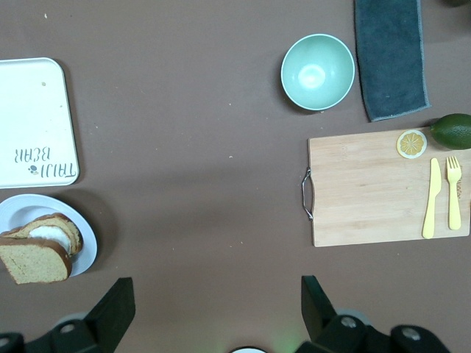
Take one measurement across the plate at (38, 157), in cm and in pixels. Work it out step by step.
Physical size ≈ 27.0 cm
Edges: (33, 58), (39, 186)
Apparent size = √((39 − 33)² + (186 − 58)²) = 128 px
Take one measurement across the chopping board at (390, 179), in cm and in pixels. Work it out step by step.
Physical size ≈ 23.6 cm
Edges: (388, 131), (394, 240)
Apparent size = √((394 − 388)² + (240 − 131)²) = 109 px
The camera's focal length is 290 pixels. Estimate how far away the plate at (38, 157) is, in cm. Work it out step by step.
Distance = focal length × physical size ÷ apparent size = 290 × 27.0 ÷ 128 = 61.2 cm
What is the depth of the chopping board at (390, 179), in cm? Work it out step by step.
Distance = focal length × physical size ÷ apparent size = 290 × 23.6 ÷ 109 = 62.8 cm
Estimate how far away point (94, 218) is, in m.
0.64
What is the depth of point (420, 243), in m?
0.62
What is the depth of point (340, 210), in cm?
60.5
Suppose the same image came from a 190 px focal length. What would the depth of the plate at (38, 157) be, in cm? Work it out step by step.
Distance = focal length × physical size ÷ apparent size = 190 × 27.0 ÷ 128 = 40.1 cm
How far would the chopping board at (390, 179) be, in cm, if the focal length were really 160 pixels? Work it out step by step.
Distance = focal length × physical size ÷ apparent size = 160 × 23.6 ÷ 109 = 34.6 cm
